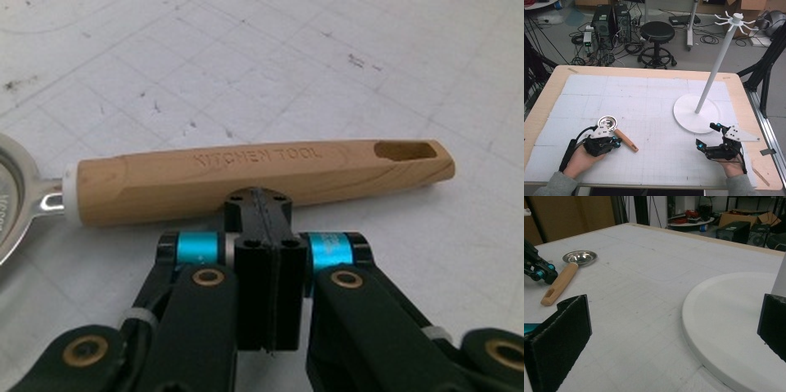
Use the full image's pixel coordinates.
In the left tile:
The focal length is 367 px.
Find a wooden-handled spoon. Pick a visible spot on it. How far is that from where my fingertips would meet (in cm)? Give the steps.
Where the fingertips would meet: pixel (250, 225), depth ≈ 11.4 cm
Wooden-handled spoon: pixel (258, 175), depth ≈ 9.6 cm
Forward = object depth - fingertip depth = 9.6 - 11.4 = -1.8 cm
Right of the fingertips ≈ 0.1 cm
Down from the fingertips ≈ -1.4 cm
Distance = √(forward² + right² + down²) = √((-1.8)² + 0.1² + (-1.4)²) = 2.3 cm
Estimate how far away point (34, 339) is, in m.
0.10
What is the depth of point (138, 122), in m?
0.14
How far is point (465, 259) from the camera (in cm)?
11.6
